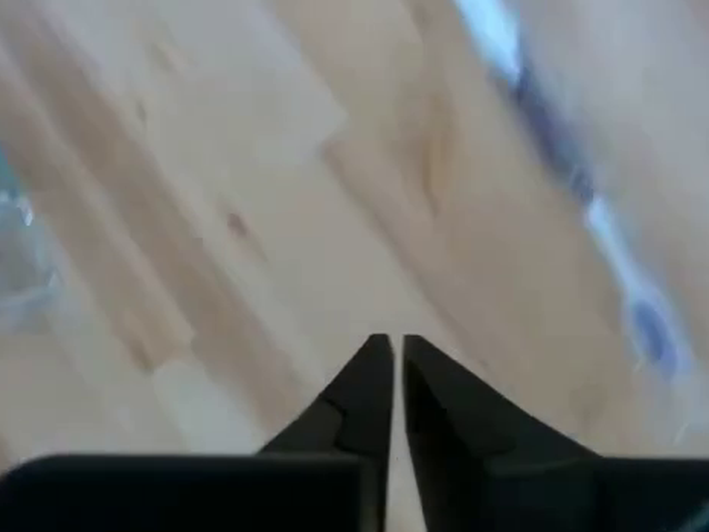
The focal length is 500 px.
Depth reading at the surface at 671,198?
16.6 centimeters.
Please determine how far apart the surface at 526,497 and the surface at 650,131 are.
16.0 centimeters.
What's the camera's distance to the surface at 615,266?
17.5 centimeters.
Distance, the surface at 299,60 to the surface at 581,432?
18.6 centimeters.
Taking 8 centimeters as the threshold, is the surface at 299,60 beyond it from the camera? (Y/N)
Y.
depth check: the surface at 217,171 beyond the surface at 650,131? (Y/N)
Y.
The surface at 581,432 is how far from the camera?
18.8 centimeters.
